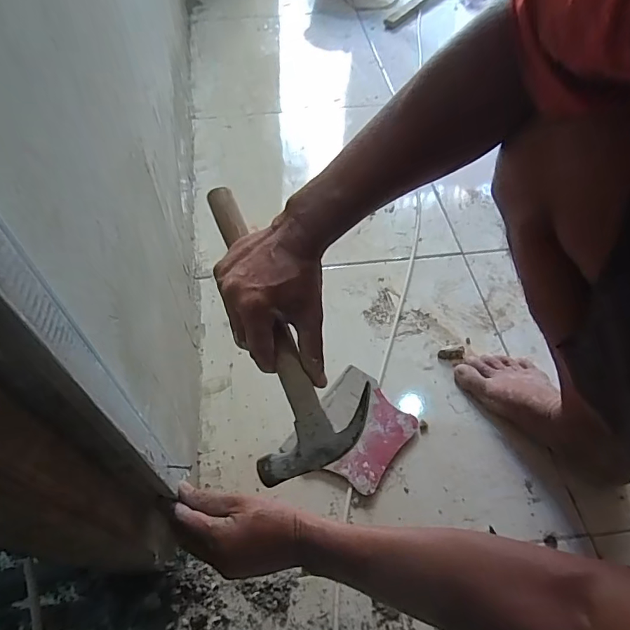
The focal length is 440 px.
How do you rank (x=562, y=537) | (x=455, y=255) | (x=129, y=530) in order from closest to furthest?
(x=129, y=530) → (x=562, y=537) → (x=455, y=255)

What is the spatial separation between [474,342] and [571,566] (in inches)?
18.13

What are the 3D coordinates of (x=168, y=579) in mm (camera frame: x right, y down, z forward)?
(-174, 316, 486)

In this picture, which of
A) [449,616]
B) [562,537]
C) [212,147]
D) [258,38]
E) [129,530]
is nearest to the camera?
[449,616]

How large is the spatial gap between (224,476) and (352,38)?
120.9cm

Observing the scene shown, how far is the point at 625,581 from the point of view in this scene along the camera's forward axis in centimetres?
26.1

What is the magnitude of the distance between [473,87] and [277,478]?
0.365 meters

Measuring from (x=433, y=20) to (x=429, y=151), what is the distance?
120.1 cm

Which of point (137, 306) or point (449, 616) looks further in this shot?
point (137, 306)

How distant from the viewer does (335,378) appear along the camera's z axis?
0.683 metres

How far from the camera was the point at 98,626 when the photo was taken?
1.505 ft

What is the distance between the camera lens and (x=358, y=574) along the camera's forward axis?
37.5 centimetres

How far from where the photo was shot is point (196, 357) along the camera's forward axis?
69.4cm

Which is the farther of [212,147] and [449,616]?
[212,147]

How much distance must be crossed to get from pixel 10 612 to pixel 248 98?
3.526ft

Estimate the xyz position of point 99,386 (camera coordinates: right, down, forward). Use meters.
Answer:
(-0.131, 0.044, 0.258)

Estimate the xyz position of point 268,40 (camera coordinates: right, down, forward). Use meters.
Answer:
(-0.130, -0.718, 1.261)

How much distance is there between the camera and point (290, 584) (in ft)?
1.649

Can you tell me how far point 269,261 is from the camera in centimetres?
39.3

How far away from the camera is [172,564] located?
498 millimetres

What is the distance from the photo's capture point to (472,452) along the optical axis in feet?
2.038

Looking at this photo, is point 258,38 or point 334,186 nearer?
point 334,186

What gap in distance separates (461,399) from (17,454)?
584mm
